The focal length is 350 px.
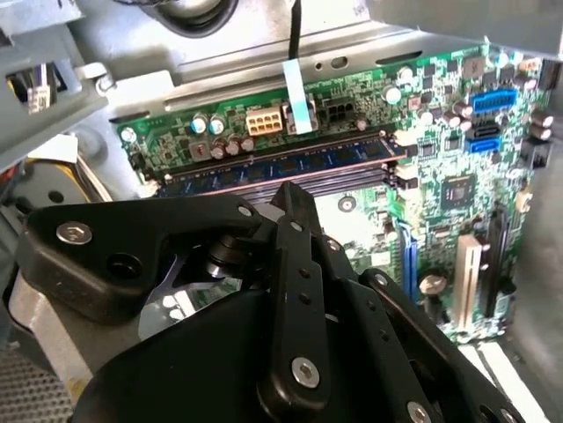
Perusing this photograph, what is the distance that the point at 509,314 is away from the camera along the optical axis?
284 millimetres

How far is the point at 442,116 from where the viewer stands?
7.70 inches

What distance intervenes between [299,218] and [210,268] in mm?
42

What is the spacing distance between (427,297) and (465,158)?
0.12 m

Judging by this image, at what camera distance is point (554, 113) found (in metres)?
0.19

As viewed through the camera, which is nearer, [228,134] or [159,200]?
[159,200]

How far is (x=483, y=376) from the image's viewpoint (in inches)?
3.49

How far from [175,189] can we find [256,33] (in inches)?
3.75

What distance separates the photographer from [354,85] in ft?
0.62

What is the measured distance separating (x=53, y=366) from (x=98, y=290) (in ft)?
0.06

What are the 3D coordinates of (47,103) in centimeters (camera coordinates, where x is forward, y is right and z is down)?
(15.4, -10.4, -4.8)

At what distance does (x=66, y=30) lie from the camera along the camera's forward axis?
0.17 m

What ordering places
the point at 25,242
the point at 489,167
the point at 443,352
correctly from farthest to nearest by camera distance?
the point at 489,167 > the point at 443,352 > the point at 25,242

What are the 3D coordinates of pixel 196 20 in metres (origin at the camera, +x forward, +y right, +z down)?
(0.180, -0.044, -0.099)

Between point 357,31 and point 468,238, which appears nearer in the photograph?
point 357,31

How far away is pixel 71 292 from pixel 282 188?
103 mm

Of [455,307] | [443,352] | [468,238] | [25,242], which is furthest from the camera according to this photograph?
[455,307]

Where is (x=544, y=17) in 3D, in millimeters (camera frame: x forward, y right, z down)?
(64, 49, -36)

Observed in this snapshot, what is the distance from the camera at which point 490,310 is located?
272 millimetres

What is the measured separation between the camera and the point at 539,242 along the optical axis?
0.23 m

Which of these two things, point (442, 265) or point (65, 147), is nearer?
point (65, 147)

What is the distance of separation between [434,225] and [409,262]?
0.101 feet

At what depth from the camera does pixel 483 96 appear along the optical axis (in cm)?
18.7
